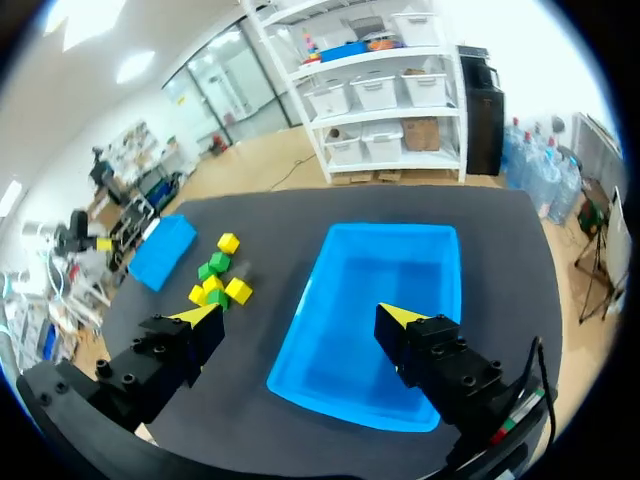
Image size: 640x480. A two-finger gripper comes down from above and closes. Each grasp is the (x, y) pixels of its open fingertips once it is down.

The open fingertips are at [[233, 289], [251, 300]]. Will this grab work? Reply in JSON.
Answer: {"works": true}

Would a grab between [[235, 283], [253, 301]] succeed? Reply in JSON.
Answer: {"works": true}

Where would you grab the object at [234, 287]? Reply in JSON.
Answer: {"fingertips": [[233, 304], [251, 283]]}

